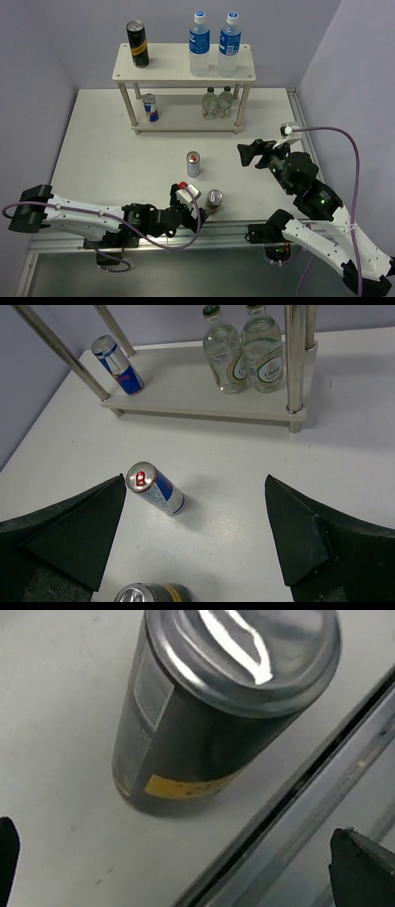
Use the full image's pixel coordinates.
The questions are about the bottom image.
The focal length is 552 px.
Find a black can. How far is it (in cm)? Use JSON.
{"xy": [231, 685], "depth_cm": 14.3}
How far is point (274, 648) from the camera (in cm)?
14.6
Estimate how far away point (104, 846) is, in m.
0.270
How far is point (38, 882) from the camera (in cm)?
26.0
